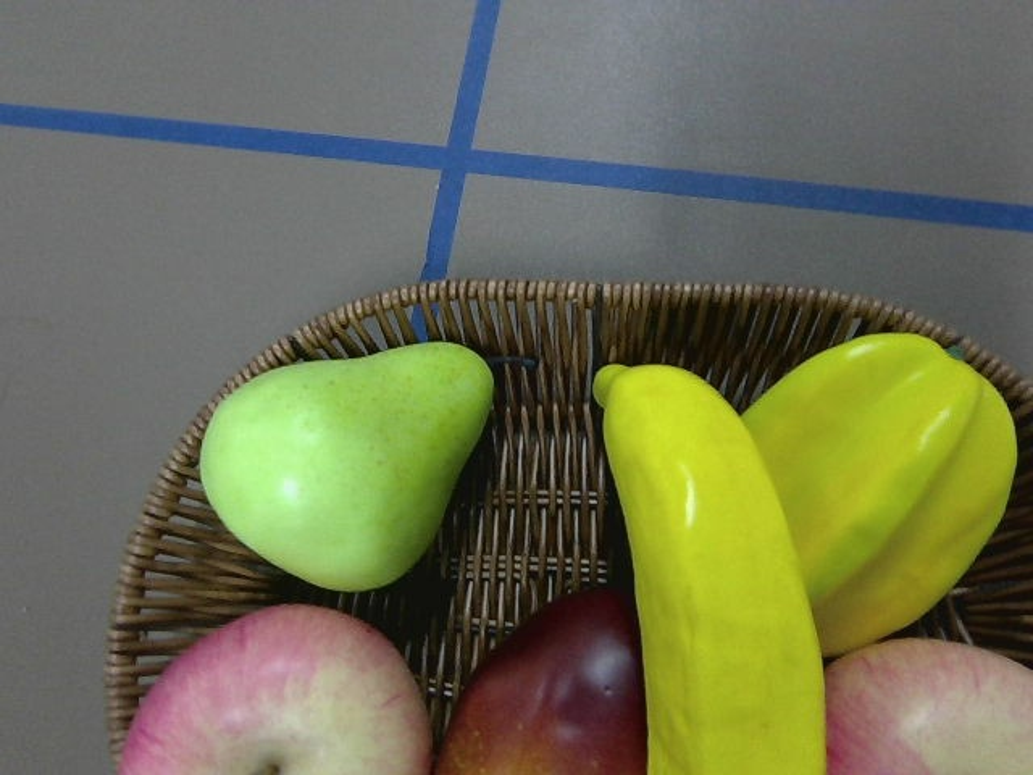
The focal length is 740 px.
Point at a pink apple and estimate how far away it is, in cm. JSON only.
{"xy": [292, 690], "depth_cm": 19.3}
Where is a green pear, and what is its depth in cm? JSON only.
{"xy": [334, 459], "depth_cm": 20.0}
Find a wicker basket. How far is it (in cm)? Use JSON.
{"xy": [533, 532], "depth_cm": 26.2}
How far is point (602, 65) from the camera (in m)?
0.30
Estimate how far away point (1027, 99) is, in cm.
27.3
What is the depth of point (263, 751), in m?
0.19
